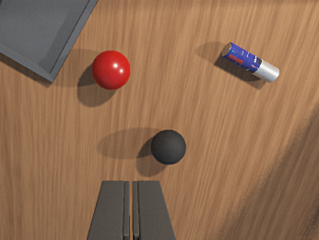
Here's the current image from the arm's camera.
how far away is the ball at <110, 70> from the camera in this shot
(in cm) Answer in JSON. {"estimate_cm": 29.8}
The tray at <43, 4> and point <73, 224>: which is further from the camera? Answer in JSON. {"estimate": "point <73, 224>"}
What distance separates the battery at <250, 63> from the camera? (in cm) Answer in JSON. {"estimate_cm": 33.5}
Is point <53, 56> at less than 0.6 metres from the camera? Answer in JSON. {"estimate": true}
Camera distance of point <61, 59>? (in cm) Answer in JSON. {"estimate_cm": 31.8}
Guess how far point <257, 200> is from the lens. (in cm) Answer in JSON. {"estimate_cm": 43.4}
